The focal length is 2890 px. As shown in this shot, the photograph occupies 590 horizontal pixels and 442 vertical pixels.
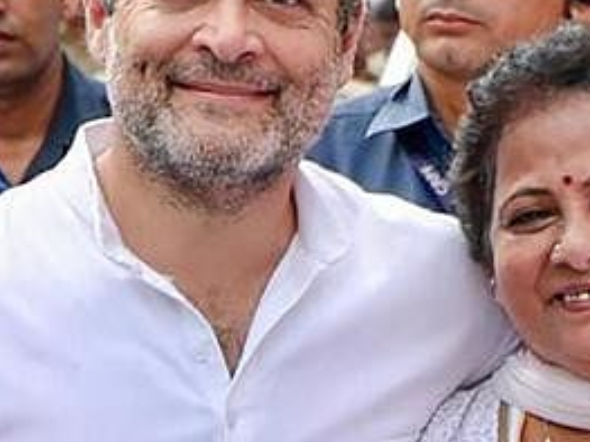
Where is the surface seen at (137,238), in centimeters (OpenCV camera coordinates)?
(-20, 2, 371)

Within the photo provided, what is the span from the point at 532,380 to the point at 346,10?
56 cm

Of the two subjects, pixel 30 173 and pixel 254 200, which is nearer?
pixel 254 200

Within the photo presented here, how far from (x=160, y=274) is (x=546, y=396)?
0.56m

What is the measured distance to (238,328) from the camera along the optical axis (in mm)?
3733

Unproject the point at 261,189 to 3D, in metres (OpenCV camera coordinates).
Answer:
(-0.04, -0.04, 3.70)

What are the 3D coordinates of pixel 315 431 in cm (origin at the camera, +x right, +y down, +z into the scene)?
(3, 27, 370)

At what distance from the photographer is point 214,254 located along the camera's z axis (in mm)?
3734

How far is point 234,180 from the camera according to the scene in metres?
3.65

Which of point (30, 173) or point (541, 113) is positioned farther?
point (30, 173)

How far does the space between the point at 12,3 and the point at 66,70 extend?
0.23 m

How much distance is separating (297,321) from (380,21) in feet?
25.2

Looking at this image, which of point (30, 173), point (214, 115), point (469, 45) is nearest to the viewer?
point (214, 115)

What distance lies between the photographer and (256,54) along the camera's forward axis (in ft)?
11.9

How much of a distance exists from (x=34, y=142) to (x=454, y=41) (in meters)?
1.54

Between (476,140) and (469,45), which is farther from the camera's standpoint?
(469,45)

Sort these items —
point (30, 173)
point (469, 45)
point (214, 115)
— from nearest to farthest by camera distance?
point (214, 115), point (469, 45), point (30, 173)

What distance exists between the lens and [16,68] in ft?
21.4

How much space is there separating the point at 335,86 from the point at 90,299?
0.44 m

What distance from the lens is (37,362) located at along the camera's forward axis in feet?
11.7

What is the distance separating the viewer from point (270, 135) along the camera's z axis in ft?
11.9

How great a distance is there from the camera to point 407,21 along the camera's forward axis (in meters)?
5.48

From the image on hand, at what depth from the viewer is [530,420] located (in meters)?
3.90
